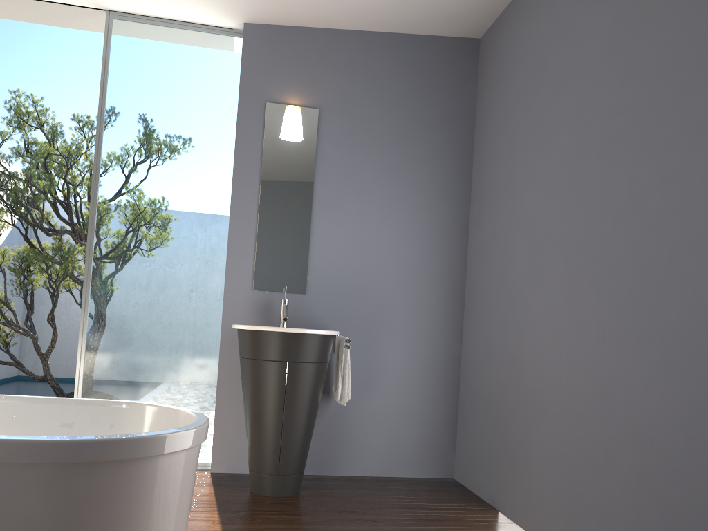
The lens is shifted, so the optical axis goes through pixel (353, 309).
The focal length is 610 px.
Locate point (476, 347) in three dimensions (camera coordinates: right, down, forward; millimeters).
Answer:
(813, 249, 4053)

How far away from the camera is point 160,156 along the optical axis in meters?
4.10

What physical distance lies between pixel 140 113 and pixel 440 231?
7.18 ft

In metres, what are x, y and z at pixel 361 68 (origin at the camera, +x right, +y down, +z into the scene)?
(0.05, -1.68, 4.25)

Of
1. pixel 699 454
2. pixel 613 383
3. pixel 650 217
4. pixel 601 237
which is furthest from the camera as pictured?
pixel 601 237

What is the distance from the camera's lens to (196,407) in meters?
4.10

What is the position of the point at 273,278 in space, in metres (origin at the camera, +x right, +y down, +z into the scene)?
(-0.54, -0.21, 4.09)

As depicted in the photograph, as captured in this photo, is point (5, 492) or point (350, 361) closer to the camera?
point (5, 492)

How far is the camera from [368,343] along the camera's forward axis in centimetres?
420

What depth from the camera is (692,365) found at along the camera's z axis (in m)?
2.11

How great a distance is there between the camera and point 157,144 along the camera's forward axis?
410 cm

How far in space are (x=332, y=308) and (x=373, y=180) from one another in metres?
0.93

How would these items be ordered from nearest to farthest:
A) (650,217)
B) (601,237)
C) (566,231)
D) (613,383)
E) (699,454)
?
(699,454)
(650,217)
(613,383)
(601,237)
(566,231)

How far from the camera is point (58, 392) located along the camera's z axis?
21.9 feet

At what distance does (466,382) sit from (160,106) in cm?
279

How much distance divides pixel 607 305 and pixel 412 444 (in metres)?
1.99

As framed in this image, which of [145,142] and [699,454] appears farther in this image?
[145,142]

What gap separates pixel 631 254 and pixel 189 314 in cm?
277

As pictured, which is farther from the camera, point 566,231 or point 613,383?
point 566,231

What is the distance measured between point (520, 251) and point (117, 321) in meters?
2.60

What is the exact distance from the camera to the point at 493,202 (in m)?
3.95

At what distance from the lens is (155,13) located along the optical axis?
4.06m

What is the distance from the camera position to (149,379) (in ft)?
13.3
